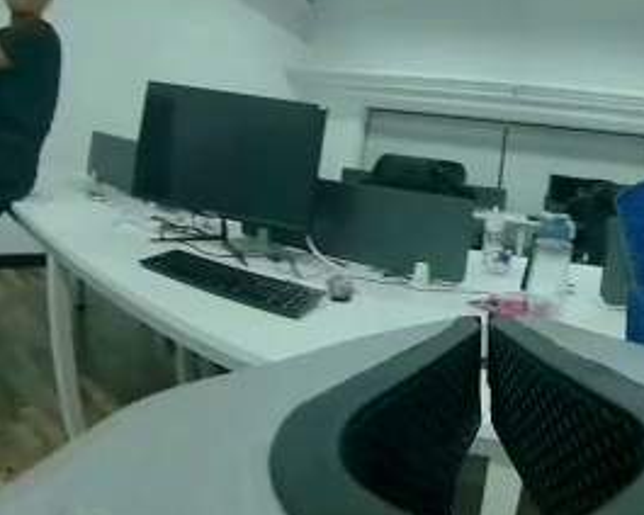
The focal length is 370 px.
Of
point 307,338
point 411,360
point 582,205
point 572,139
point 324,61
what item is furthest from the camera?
point 324,61

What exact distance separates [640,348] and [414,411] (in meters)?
0.058

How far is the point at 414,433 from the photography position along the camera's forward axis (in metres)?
0.086

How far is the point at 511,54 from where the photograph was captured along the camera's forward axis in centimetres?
298.3

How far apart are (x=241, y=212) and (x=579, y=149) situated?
11.952 feet

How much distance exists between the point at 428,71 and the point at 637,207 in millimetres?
4068

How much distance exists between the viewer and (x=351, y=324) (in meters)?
0.757

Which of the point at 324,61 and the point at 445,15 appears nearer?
the point at 445,15

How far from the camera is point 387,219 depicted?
1.071 m

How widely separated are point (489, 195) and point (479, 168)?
1.954ft

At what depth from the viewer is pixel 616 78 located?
2.438m

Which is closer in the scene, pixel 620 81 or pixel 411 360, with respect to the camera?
pixel 411 360

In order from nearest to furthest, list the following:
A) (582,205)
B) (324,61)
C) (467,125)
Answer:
1. (582,205)
2. (467,125)
3. (324,61)

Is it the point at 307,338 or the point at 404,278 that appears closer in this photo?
the point at 307,338

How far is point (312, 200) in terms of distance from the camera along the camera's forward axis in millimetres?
1058

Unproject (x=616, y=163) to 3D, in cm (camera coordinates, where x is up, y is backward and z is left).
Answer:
(82.4, -293.8, -301.6)

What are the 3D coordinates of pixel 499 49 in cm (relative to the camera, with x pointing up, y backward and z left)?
(210.3, -304.3, -171.9)

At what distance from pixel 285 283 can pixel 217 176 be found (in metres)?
0.434

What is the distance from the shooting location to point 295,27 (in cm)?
422.8

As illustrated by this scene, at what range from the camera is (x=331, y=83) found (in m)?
4.098

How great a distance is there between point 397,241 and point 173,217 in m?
0.905

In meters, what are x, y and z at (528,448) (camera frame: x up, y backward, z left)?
(-0.054, -0.088, -0.048)

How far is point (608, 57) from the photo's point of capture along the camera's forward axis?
2.418 metres
